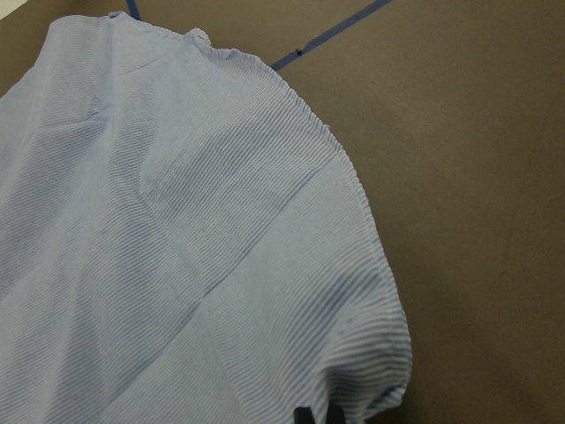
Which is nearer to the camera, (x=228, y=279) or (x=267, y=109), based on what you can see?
(x=228, y=279)

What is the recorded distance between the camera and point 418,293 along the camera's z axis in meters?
0.236

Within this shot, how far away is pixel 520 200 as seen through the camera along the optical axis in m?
0.240

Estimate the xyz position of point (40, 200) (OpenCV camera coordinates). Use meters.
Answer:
(-0.205, -0.008, 0.343)

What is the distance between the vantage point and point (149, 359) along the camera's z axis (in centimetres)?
26.2

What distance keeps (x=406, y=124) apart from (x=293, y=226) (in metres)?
0.114

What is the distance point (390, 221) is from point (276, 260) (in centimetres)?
8.2

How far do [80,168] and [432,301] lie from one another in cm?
29.5

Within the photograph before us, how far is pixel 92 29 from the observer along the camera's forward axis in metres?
0.414

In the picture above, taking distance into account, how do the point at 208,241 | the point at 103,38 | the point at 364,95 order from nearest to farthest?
the point at 208,241, the point at 364,95, the point at 103,38

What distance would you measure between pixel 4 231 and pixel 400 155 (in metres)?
0.320

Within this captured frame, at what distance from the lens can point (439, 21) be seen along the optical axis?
310mm

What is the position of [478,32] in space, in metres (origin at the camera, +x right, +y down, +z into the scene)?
(0.142, -0.130, 0.296)

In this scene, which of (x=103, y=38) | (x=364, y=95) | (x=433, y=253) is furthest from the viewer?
(x=103, y=38)

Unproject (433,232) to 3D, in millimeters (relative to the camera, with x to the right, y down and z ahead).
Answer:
(91, 13, 247)

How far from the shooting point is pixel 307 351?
0.180 meters

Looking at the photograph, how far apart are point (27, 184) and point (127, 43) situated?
0.166 meters

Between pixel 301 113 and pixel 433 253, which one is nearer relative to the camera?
pixel 433 253

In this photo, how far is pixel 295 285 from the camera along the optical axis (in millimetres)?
194

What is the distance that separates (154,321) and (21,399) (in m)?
0.097

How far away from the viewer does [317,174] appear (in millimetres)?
255

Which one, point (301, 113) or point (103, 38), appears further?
point (103, 38)

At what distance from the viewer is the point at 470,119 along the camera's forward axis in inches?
10.56
